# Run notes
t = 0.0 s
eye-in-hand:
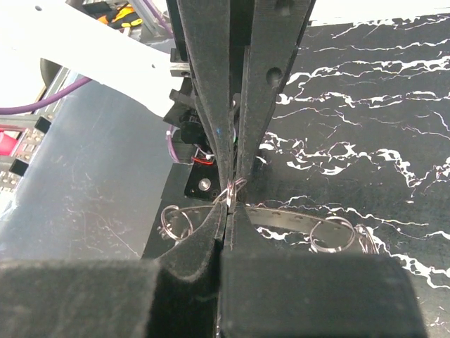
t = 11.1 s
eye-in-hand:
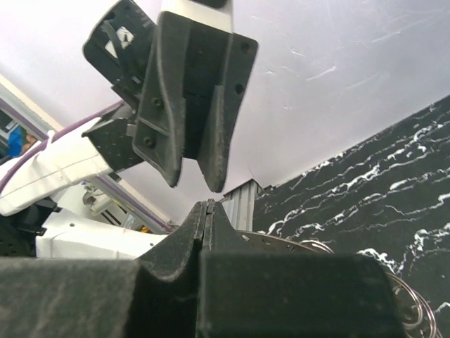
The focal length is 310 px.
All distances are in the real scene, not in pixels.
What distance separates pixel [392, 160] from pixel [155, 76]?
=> ~44.5 centimeters
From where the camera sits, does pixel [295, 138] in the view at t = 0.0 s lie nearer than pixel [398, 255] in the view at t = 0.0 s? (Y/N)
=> N
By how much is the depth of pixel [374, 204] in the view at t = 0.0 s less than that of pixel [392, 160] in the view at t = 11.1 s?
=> 14.5 centimeters
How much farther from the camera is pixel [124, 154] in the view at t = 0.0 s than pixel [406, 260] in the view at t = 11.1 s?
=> 20.6 centimeters
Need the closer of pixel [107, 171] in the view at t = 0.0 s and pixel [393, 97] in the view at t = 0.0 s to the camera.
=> pixel [393, 97] in the view at t = 0.0 s
